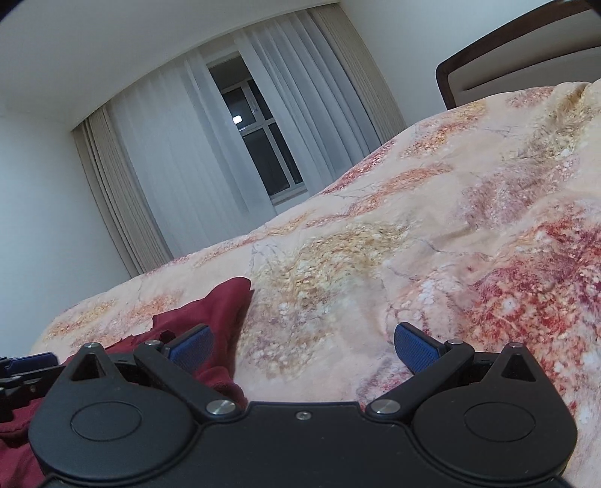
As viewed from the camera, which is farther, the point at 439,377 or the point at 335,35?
the point at 335,35

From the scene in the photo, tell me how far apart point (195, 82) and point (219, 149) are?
796 millimetres

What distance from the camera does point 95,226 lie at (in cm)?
220.7

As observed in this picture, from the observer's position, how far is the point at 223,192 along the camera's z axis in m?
2.568

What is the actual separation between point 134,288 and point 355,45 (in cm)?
300.4

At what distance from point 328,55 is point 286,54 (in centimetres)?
44.0

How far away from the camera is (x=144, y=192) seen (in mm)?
2460

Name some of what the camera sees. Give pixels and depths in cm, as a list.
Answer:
- bedspread (412, 243): 23.8 cm

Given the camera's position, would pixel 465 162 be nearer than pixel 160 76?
Yes

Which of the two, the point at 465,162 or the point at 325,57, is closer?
the point at 465,162

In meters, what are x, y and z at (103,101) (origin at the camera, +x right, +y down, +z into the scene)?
(-2.110, -1.639, 2.041)

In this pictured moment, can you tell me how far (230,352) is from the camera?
205 millimetres

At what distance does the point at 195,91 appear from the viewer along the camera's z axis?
2.296 m

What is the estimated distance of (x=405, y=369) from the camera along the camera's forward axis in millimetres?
118

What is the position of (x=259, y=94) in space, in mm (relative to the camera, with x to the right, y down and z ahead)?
(-551, -2017, 3032)

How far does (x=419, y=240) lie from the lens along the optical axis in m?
0.237

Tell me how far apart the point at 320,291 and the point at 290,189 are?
112.62 inches

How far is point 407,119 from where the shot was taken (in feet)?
7.966
